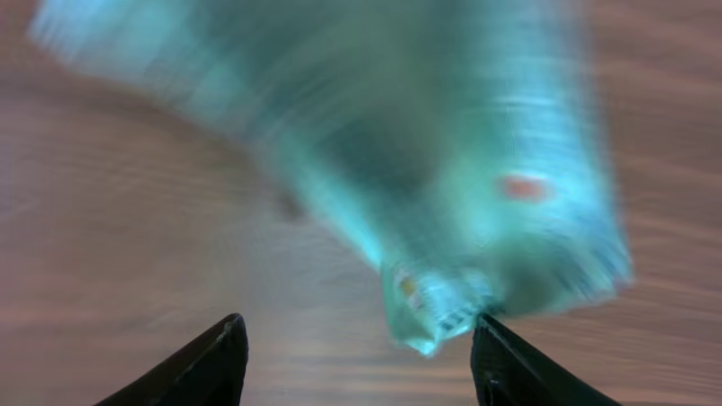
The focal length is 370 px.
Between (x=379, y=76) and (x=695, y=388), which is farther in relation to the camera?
(x=695, y=388)

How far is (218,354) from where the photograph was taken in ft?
0.253

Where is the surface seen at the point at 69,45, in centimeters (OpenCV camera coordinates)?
(-7.4, -4.0, 9.3)

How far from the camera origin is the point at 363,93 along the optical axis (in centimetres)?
9.7

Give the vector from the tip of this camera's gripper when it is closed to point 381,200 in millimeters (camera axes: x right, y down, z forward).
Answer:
(8, -35, 17)

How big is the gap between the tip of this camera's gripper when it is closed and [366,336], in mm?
48

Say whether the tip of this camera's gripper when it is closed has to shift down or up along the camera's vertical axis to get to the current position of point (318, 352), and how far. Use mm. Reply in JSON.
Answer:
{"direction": "down", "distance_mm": 26}

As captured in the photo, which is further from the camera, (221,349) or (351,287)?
(351,287)

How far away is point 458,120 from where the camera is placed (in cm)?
9.9

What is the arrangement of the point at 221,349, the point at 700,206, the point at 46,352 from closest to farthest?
1. the point at 221,349
2. the point at 700,206
3. the point at 46,352

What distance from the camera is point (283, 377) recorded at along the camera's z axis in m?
0.156

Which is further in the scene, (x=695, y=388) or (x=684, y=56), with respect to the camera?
(x=695, y=388)

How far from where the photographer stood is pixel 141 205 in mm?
116

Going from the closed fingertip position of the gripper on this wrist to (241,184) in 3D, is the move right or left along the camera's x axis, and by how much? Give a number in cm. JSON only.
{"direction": "left", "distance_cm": 3.4}

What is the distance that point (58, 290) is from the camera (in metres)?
0.140

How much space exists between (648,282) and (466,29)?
3.91 inches

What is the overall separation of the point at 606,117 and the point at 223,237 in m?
0.116

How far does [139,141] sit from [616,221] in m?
0.141

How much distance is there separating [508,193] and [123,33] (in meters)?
0.111

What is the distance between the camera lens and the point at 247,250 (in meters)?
0.122

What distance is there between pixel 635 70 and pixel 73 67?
0.462 ft

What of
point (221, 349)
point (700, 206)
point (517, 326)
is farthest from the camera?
point (517, 326)

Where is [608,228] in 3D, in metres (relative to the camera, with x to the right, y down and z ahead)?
(0.075, 0.008, 0.109)

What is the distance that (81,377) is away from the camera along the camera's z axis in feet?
0.553

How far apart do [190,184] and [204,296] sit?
47 mm

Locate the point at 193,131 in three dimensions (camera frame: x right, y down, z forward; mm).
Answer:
(-46, -20, 102)

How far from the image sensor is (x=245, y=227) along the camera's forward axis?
0.386ft
